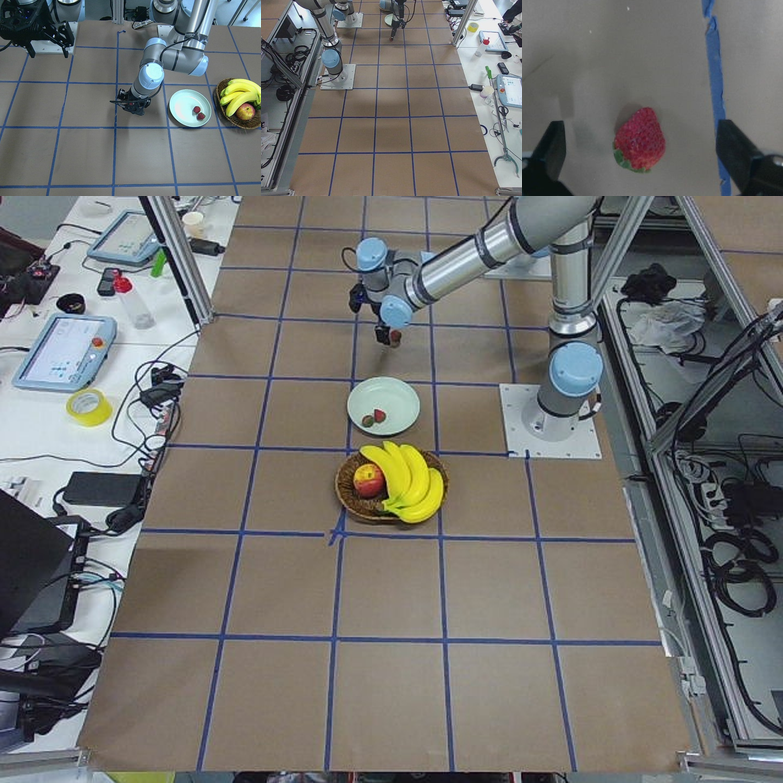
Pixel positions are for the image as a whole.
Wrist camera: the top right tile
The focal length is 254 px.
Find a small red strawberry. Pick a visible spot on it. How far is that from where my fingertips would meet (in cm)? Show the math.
Where the fingertips would meet: pixel (640, 126), depth ≈ 15.9 cm
Small red strawberry: pixel (640, 141), depth ≈ 15.1 cm
Forward = object depth - fingertip depth = 15.1 - 15.9 = -0.8 cm
Right of the fingertips ≈ -0.1 cm
Down from the fingertips ≈ 0.7 cm
Straight-line distance = sqrt(forward^2 + right^2 + down^2) = sqrt((-0.8)^2 + (-0.1)^2 + 0.7^2) = 1.1 cm
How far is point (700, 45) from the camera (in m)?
0.16
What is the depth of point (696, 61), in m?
0.17
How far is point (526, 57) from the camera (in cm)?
14.2
